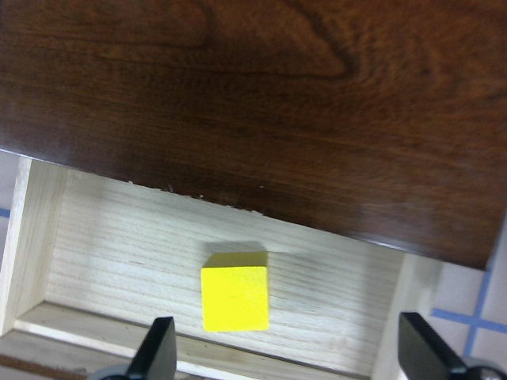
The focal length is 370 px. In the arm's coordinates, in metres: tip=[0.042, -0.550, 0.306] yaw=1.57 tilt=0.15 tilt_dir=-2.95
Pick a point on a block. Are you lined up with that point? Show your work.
Block: pixel (234, 290)
Going straight down, the gripper lands at: (277, 263)
Error right in the picture: about -0.033 m
Error up in the picture: about -0.012 m
Picture right, in the arm's axes = (cos(yaw), sin(yaw)) = (cos(1.57), sin(1.57)) = (0.001, 1.000)
Picture up, in the arm's axes = (-sin(yaw), cos(yaw)) = (-1.000, 0.001)
Move = error right * picture right + error up * picture up = -0.033 * (0.001, 1.000) + (-0.012) * (-1.000, 0.001) = (0.012, -0.033) m
Goal = tip + move = (0.042, -0.550) + (0.012, -0.033) = (0.054, -0.583) m
Distance to move = sqrt(0.012^2 + (-0.033)^2) = 0.035 m
Lined up (within 0.02 m)? 0.035 >= 0.02, so no
